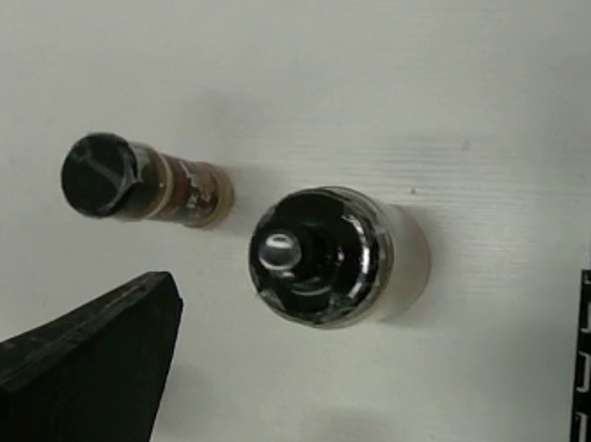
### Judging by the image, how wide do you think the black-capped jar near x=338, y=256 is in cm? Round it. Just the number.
6

